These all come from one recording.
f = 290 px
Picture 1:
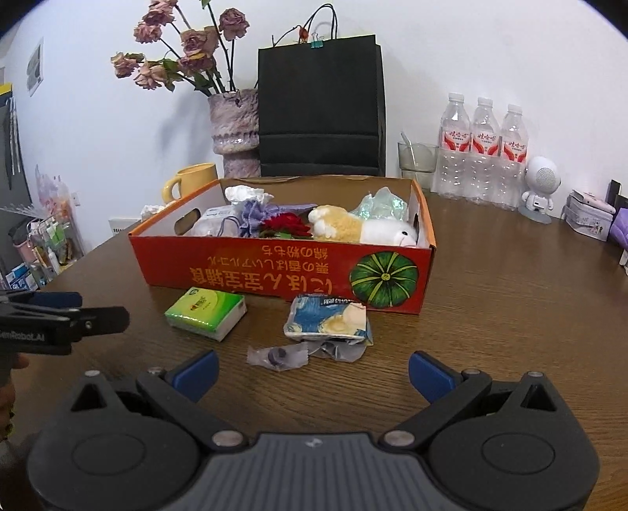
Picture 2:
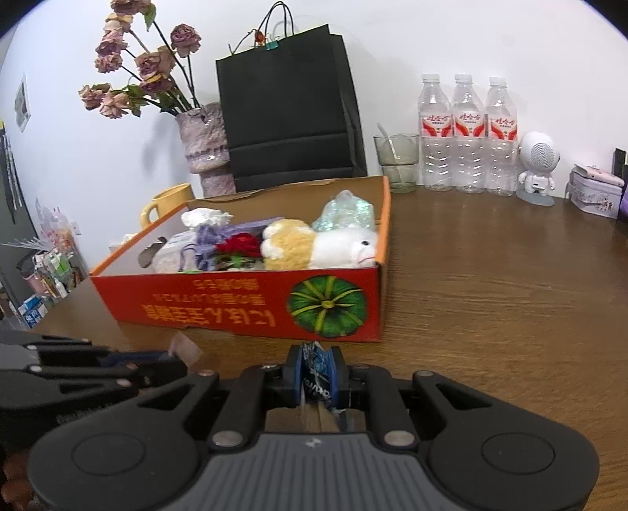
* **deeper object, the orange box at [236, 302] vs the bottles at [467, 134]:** the bottles
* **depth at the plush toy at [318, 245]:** 27.2 centimetres
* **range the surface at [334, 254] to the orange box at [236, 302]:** 9.9 centimetres
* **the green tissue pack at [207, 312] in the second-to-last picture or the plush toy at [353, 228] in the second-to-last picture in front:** the green tissue pack
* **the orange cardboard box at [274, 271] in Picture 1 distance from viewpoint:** 27.1 centimetres
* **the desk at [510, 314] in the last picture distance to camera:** 21.8 centimetres
